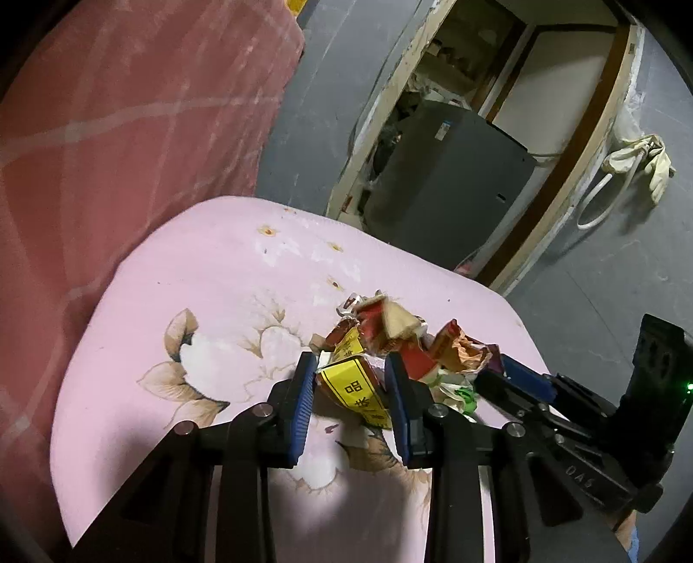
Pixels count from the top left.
farther item, the spot at pixel (234, 120) vs the spot at pixel (461, 376) ... the spot at pixel (234, 120)
farther item, the spot at pixel (291, 267) vs the spot at pixel (185, 370) ... the spot at pixel (291, 267)
farther item, the spot at pixel (351, 357) vs the spot at pixel (366, 79) ... the spot at pixel (366, 79)
the spot at pixel (407, 232) distance to camera ... 117cm
the spot at pixel (351, 357) to the spot at pixel (461, 376) dist ... 8cm
Euclidean distance the spot at pixel (185, 370) to the spot at pixel (234, 120) ... 30cm
estimated 3D distance, the spot at pixel (366, 79) to the spot at pixel (407, 232) ... 77cm
